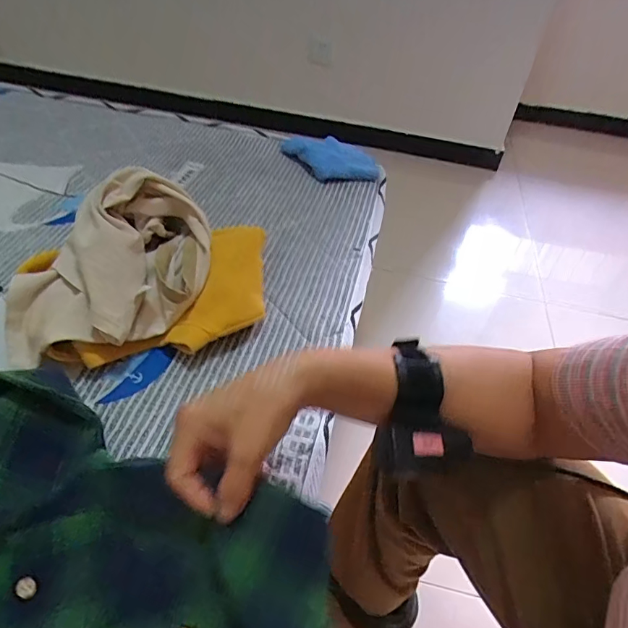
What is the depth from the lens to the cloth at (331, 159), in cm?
83.5
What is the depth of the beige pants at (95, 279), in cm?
46.6
